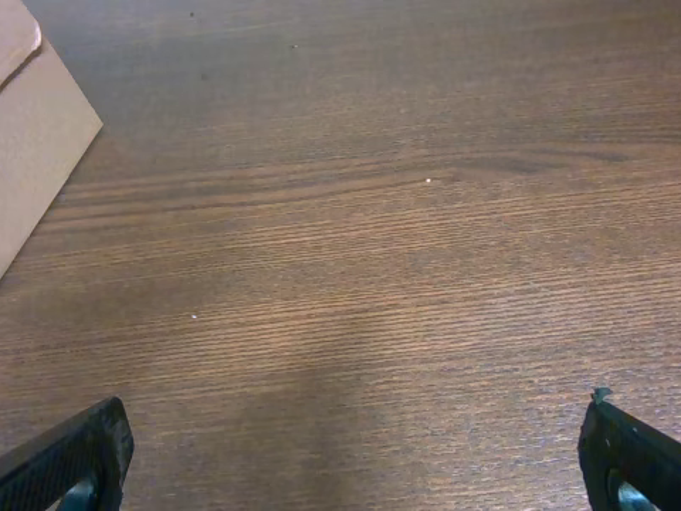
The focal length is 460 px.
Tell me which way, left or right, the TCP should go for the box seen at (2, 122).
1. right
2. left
2.
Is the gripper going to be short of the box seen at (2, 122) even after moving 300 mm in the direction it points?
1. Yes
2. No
2.
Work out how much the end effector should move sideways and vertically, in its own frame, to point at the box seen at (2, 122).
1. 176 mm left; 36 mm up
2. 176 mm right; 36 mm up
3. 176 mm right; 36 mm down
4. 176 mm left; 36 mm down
1.
